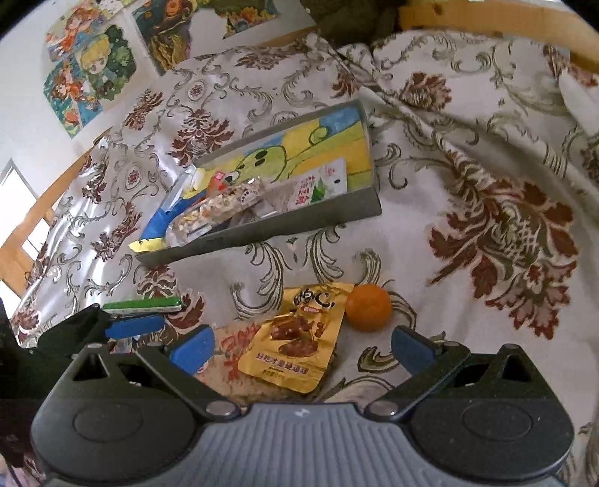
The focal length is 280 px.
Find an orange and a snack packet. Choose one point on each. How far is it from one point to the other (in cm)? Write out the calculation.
Orange: pixel (369, 310), depth ~ 19.3 cm
Snack packet: pixel (290, 352), depth ~ 19.2 cm
Difference in the image plane ~ 6.4 cm
Depth difference = 19.3 - 19.2 = 0.1 cm
Total distance = sqrt(difference in the image plane**2 + depth difference**2) = sqrt(6.4**2 + 0.1**2) = 6.4 cm
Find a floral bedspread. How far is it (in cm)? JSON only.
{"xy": [481, 249], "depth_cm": 17.9}
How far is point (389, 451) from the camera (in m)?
0.04
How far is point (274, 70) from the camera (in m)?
0.56
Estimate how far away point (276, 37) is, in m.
0.84
